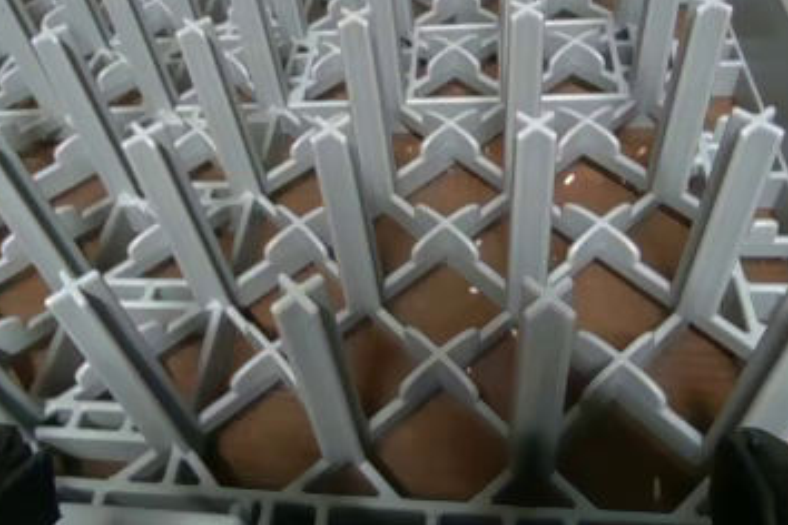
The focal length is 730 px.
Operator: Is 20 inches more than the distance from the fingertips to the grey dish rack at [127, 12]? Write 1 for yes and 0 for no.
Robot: 1
